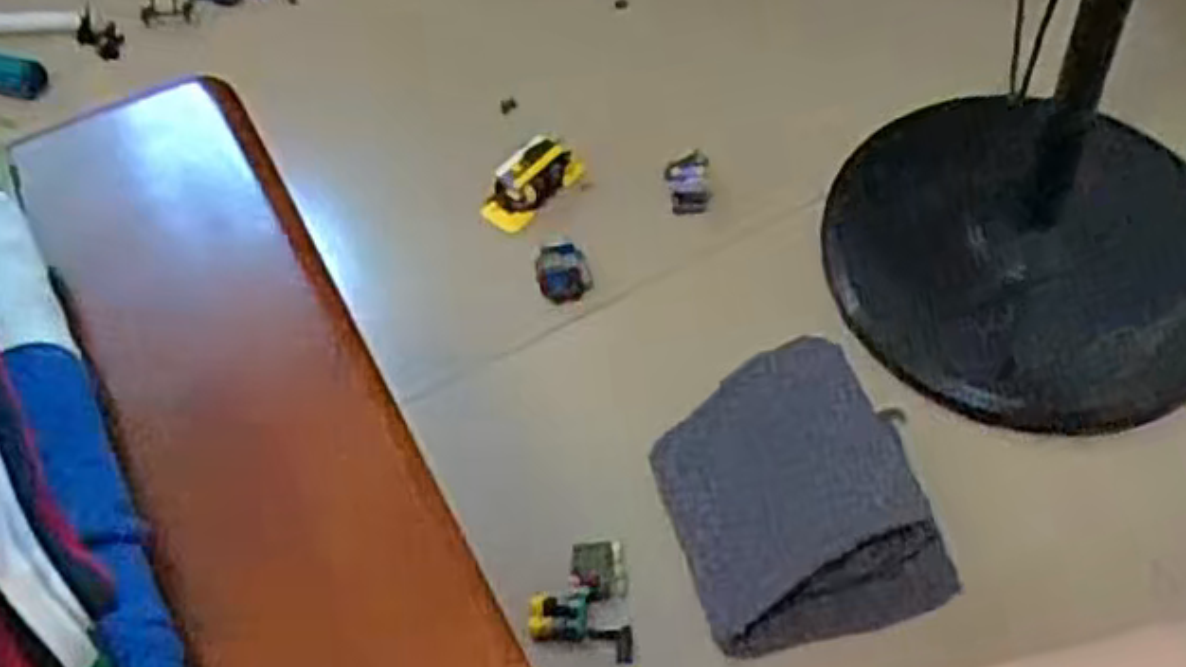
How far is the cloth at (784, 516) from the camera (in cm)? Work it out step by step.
Endpoints: (759, 353), (873, 632)
Real span ≈ 23.4 cm
Span in pixels = √((873 − 759)² + (632 − 353)²) = 301 px
Focal length ≈ 1230 px
Distance = focal length × real span ÷ span in pixels = 1230 × 23.4 ÷ 301 = 95.6 cm
